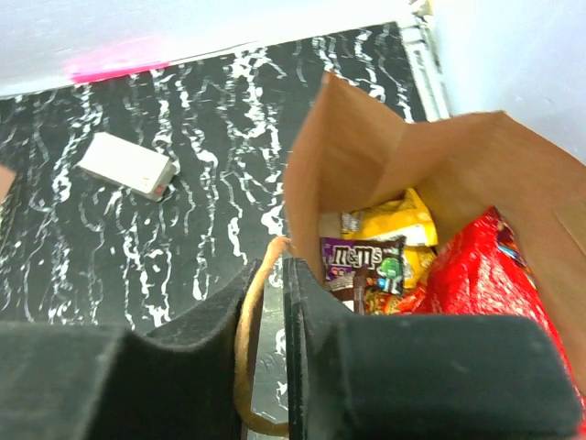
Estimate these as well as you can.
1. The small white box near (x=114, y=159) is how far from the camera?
48.1 centimeters
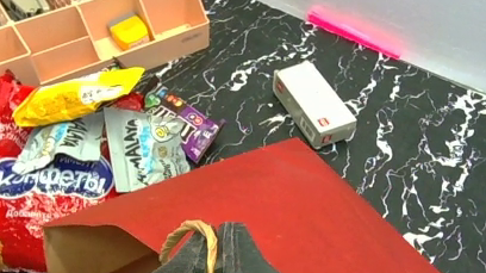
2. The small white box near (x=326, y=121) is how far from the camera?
56.5 centimeters
